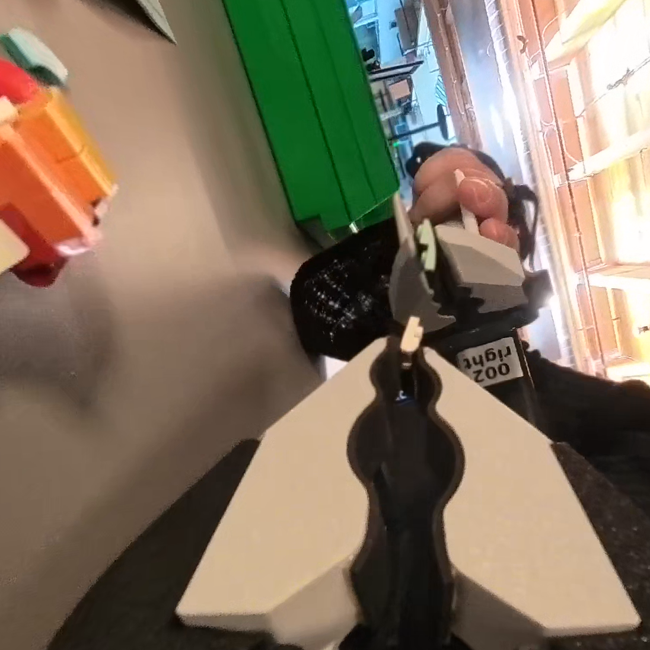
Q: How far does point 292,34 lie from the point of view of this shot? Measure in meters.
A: Approximately 0.469 m.
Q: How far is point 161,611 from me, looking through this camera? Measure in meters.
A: Approximately 0.064 m.
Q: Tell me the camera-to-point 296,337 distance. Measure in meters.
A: Approximately 0.337 m.
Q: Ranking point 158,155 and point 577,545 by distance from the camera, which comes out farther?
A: Point 158,155.
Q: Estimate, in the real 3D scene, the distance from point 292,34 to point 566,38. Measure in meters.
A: Approximately 5.613 m.
